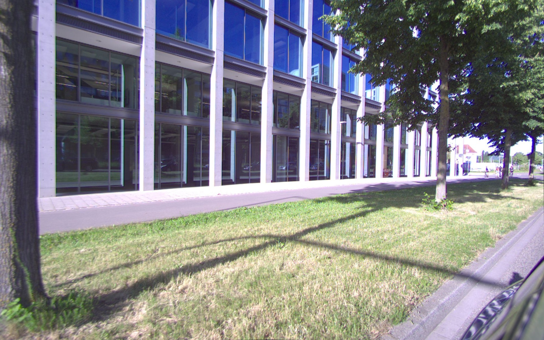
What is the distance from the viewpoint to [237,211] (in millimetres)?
8503

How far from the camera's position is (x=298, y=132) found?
22476mm

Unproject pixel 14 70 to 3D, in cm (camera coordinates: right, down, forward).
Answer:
(-187, -68, 208)

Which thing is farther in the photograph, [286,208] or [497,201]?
[497,201]

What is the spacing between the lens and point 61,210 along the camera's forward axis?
331 inches

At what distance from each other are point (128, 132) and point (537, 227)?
17356 mm

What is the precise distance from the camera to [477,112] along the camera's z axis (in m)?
15.6

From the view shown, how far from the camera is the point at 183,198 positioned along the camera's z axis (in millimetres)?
10967

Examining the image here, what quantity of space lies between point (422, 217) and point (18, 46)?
8.04 m

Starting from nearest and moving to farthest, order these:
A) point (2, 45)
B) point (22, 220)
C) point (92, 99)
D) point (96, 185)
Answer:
point (2, 45) → point (22, 220) → point (92, 99) → point (96, 185)

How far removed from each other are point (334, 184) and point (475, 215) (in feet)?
35.0

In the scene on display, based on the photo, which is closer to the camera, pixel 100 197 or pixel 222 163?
pixel 100 197

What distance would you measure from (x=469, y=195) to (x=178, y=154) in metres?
14.8

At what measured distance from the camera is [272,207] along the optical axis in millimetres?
9357

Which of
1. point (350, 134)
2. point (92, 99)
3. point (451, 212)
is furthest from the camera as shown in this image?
point (350, 134)

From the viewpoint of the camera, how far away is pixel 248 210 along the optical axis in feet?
28.9

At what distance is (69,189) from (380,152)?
2528 cm

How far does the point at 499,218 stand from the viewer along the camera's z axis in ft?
23.2

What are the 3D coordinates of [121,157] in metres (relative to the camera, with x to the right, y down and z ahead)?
(-7.48, -0.43, 14.32)

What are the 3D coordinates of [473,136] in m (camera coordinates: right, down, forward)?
(12.58, -1.82, 17.29)

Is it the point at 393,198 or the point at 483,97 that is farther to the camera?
the point at 483,97

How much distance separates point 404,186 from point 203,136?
13.1 meters

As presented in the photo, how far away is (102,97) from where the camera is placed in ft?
45.0
